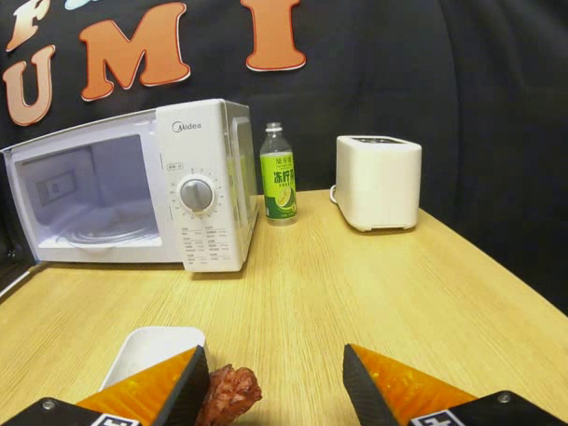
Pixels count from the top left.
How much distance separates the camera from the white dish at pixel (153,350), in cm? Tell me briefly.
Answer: The white dish at pixel (153,350) sits 22.5 cm from the camera.
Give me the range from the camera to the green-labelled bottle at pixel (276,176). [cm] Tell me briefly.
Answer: From the viewpoint of this photo, the green-labelled bottle at pixel (276,176) is 49.9 cm away.
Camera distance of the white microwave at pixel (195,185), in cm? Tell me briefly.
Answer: The depth of the white microwave at pixel (195,185) is 32.2 cm.
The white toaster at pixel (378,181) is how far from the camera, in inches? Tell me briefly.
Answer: Measured from the camera, the white toaster at pixel (378,181) is 16.8 in away.
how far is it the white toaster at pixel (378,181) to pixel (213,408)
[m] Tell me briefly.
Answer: The distance of the white toaster at pixel (378,181) from pixel (213,408) is about 0.393 m.
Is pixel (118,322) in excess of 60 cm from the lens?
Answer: No.
